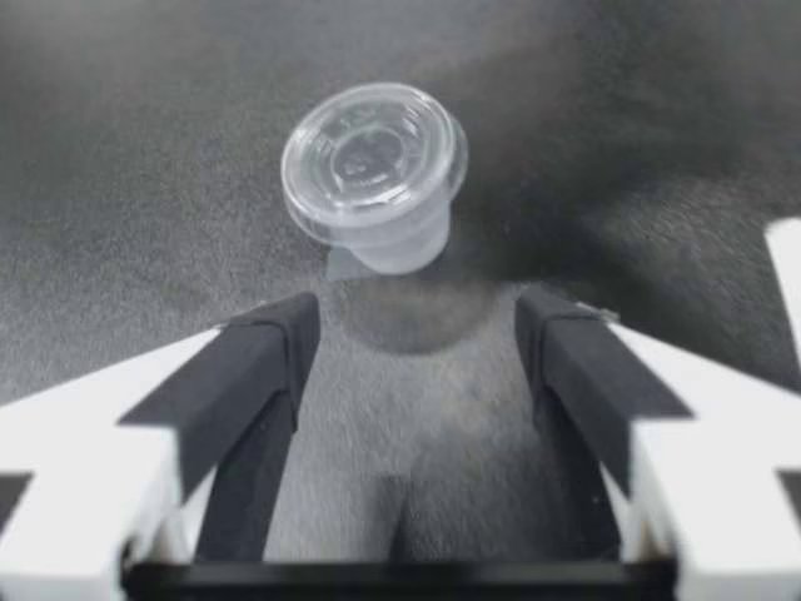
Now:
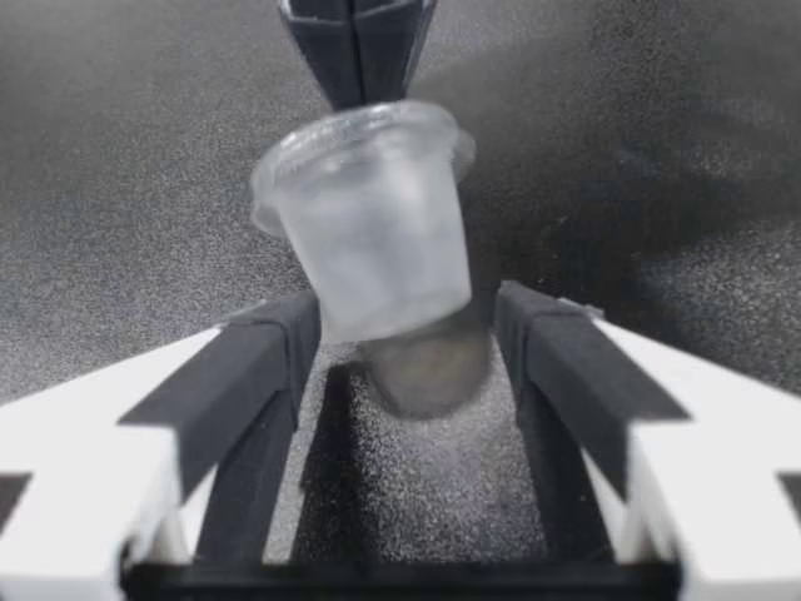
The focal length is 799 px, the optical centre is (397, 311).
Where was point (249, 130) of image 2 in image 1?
[273, 116]
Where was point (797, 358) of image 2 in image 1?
[697, 280]
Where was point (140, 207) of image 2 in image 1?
[183, 177]
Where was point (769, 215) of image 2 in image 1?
[682, 177]
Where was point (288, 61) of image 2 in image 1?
[304, 61]
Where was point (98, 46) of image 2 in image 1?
[142, 49]
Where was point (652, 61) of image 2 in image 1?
[598, 62]
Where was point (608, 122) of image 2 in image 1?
[562, 108]
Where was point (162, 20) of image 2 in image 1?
[197, 28]
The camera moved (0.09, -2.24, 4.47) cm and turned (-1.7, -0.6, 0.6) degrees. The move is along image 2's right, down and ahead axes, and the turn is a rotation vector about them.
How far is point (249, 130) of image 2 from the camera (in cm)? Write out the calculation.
In image 1: (273, 116)
Lens distortion: small
Corrected for the turn = (273, 116) rotated by (1.7, 0.6, -0.6) degrees = (278, 92)
Disparity in y = 92 - 130 = -38 px
Pixels from centre = 92 - 311 = -219 px
Depth = (focal length * move down - pixels from centre * move ahead) / disparity = (799 * (-2.24) - (-219) * 4.47) / (-38) = (-1789.76 - (-978.93)) / (-38) = -810.83 / (-38) = 21.3 cm
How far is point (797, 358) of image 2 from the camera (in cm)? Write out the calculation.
In image 1: (697, 280)
Lens distortion: small
Corrected for the turn = (697, 280) rotated by (1.7, 0.6, -0.6) degrees = (707, 253)
Disparity in y = 253 - 358 = -105 px
Pixels from centre = 253 - 311 = -58 px
Depth = (focal length * move down - pixels from centre * move ahead) / disparity = (799 * (-2.24) - (-58) * 4.47) / (-105) = (-1789.76 - (-259.26)) / (-105) = -1530.5 / (-105) = 14.6 cm
